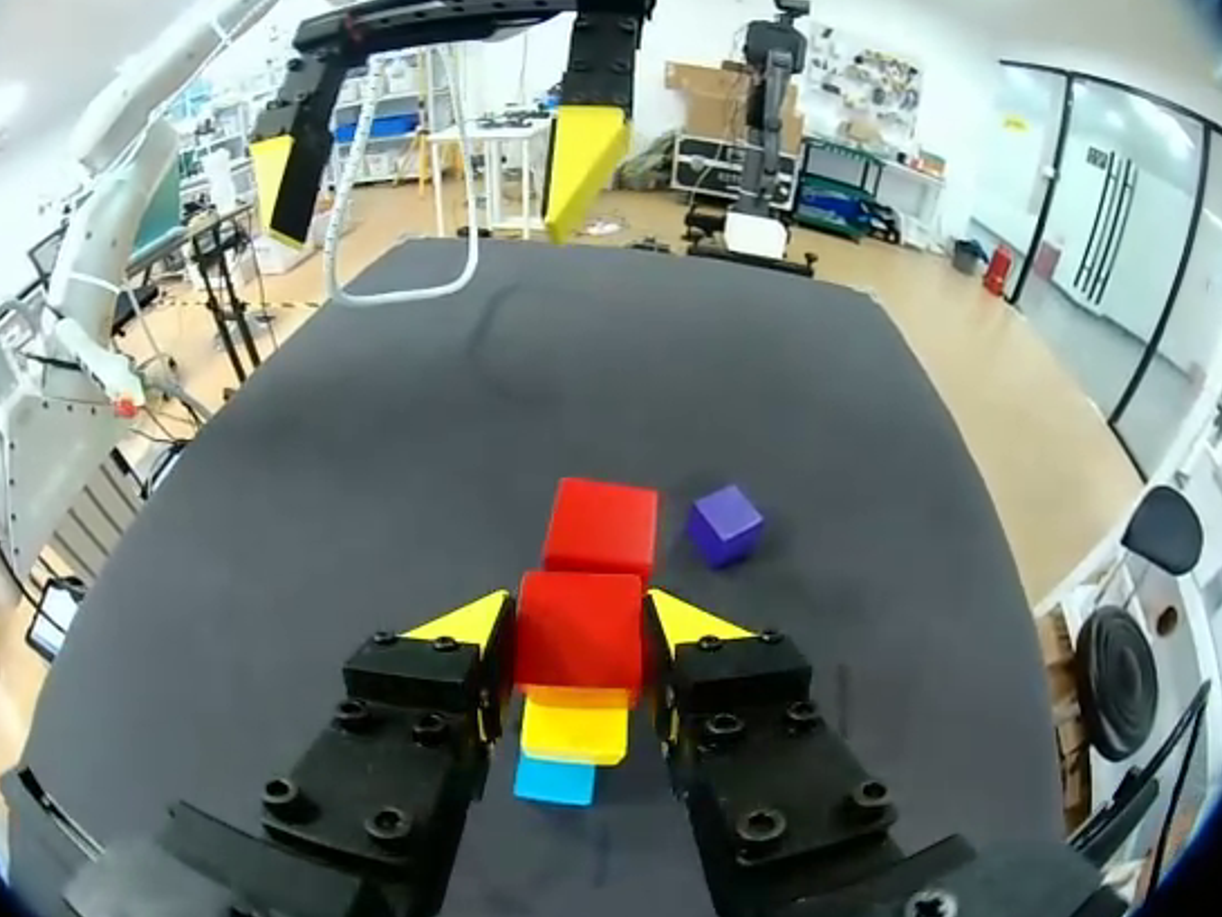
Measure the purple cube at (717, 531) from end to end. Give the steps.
True span ≈ 3.8 cm
Endpoints: (698, 545), (753, 506)
Span in the image = √((753 - 698)² + (545 - 506)²) = 67 px
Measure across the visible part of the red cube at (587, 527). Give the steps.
True span ≈ 3.0 cm
Endpoints: (550, 523), (652, 534)
Span in the image = √((652 - 550)² + (534 - 523)²) = 103 px
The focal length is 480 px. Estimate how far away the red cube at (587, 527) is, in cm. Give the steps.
Distance = focal length · true span / span in the image = 480 · 3.0 / 103 = 14.0 cm
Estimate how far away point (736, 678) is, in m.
0.066
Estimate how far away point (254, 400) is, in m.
0.341
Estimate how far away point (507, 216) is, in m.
2.805
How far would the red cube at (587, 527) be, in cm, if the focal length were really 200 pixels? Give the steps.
Distance = focal length · true span / span in the image = 200 · 3.0 / 103 = 5.8 cm
